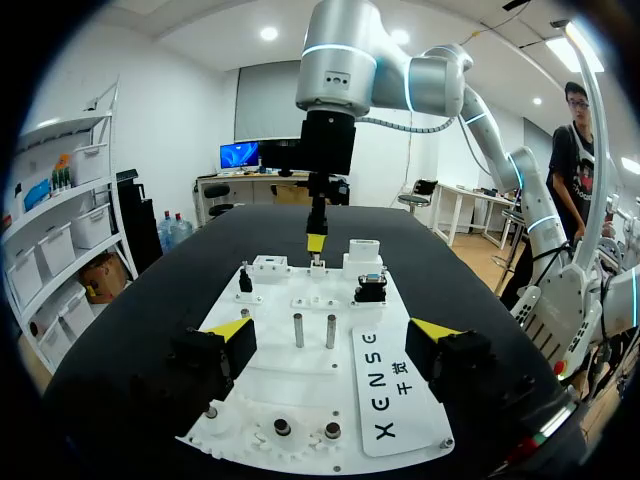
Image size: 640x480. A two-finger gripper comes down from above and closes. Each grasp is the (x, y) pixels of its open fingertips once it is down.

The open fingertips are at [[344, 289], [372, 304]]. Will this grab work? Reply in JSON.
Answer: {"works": false, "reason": "slips"}

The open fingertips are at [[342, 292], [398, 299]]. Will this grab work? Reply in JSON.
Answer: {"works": true}

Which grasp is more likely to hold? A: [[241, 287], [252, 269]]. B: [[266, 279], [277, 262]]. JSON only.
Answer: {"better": "B", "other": "finger_hits_object"}

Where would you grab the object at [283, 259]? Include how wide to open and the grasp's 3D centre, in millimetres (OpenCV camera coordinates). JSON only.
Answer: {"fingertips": [[247, 271], [293, 268]], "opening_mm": 77, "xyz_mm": [-95, 42, 328]}

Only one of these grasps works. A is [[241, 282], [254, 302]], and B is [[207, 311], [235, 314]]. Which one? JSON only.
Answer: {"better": "A", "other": "misses"}

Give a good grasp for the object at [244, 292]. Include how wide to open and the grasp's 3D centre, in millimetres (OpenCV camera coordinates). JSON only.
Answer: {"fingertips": [[234, 291], [261, 291]], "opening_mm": 37, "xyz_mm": [-108, 62, 259]}

